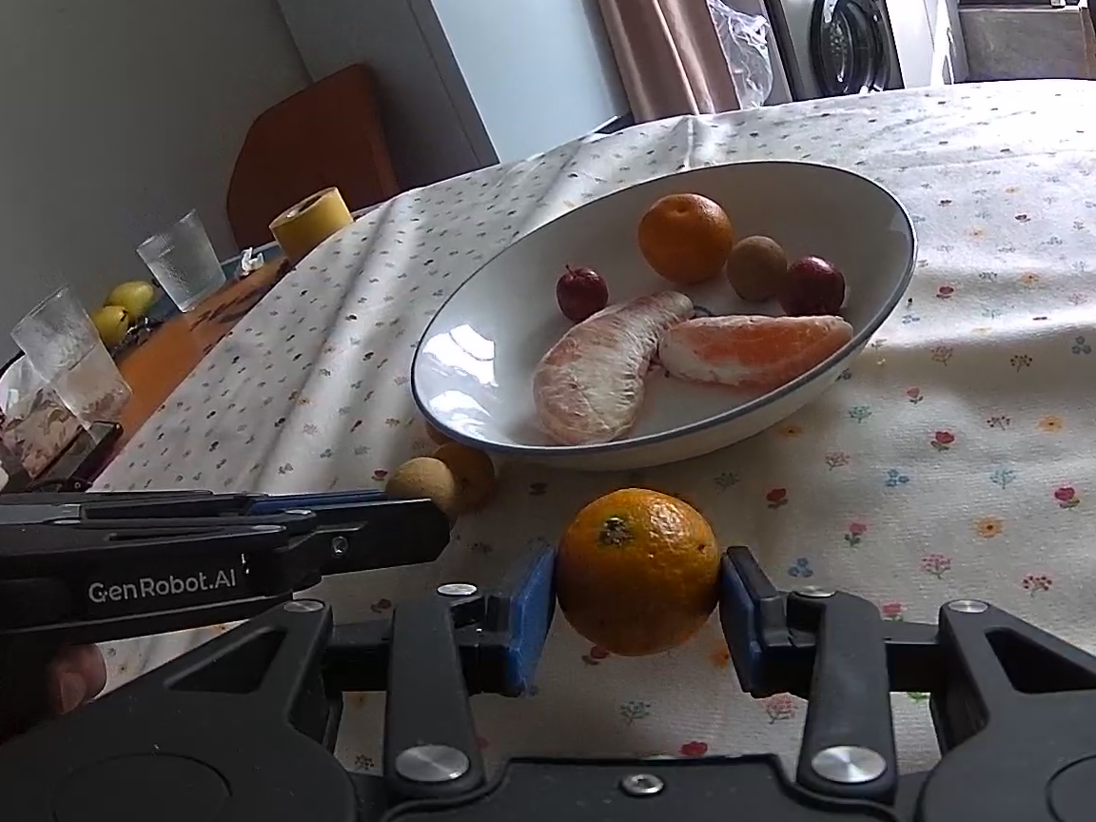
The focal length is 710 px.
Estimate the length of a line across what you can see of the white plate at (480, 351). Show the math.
Actual size: about 19.2 cm
Edges: (421, 409), (912, 231)
Size in the image = sqrt((912 - 421)^2 + (409 - 231)^2) = 522 px
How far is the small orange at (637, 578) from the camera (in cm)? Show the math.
Actual size: about 3.2 cm
Edges: (637, 488), (637, 655)
Size in the image = 655 - 488 = 167 px
Depth = focal length * actual size / size in the image = 710 * 3.2 / 167 = 13.6 cm
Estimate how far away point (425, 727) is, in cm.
6.2
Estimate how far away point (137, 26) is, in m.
1.01
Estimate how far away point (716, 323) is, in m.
0.25
